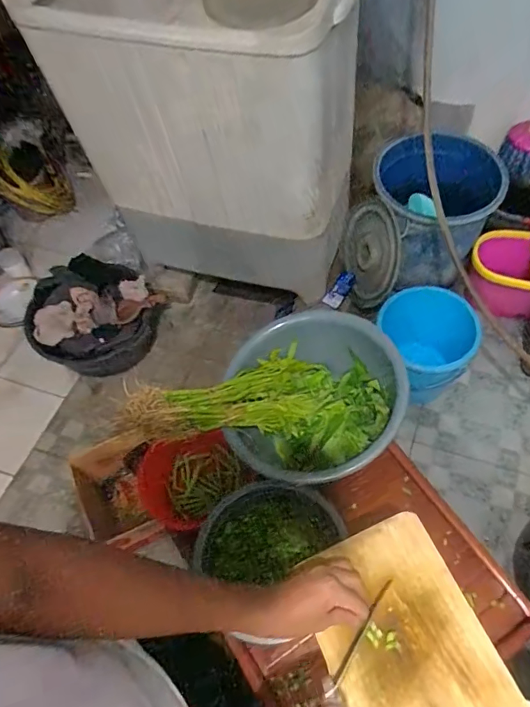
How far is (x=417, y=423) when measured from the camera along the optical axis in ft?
4.745

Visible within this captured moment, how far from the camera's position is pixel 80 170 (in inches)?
74.53

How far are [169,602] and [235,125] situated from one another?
130.3cm

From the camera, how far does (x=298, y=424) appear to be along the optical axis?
2.685 ft

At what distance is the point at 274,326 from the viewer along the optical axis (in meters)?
0.841

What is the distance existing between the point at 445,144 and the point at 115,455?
4.510ft

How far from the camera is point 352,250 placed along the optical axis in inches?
66.99

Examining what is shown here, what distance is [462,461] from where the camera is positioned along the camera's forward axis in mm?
1384

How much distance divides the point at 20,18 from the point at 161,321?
0.803 m

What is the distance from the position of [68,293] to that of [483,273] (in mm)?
1421

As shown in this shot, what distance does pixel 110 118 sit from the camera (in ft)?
4.667

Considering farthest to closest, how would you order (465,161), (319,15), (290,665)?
(465,161)
(319,15)
(290,665)

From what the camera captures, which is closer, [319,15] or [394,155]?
[319,15]

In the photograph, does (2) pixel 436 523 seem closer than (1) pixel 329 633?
No

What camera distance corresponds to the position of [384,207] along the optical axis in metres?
1.545

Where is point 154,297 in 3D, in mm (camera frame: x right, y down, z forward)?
(-353, -172, 1689)

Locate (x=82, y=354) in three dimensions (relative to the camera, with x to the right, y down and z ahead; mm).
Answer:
(-579, 24, 1633)

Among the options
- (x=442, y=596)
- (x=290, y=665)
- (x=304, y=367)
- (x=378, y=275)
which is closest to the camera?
(x=442, y=596)

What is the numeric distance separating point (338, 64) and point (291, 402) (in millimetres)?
904

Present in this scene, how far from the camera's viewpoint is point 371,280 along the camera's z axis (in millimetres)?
1657

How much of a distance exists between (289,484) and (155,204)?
1356mm

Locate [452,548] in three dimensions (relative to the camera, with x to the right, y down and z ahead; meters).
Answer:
(0.328, 0.336, 0.718)

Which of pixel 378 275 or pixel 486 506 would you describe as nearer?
pixel 486 506
